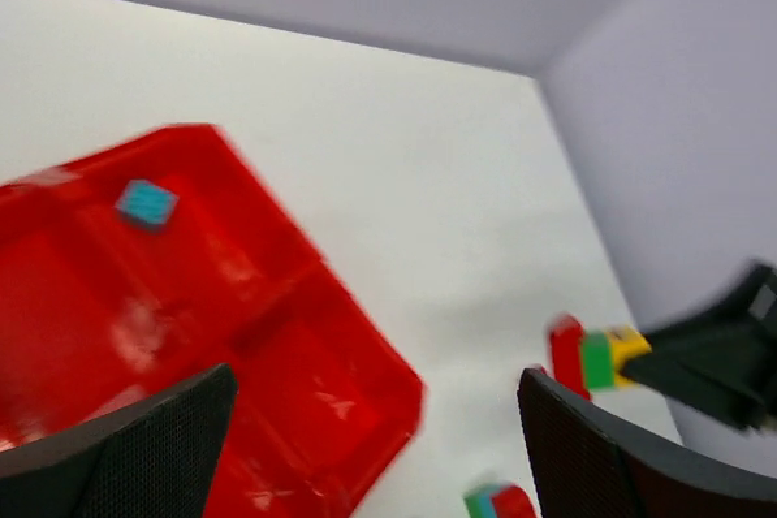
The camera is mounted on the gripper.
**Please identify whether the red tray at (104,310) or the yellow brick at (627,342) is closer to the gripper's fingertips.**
the yellow brick

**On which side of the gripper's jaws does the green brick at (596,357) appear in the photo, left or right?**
right

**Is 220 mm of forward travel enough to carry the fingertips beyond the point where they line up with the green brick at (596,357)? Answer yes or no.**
yes

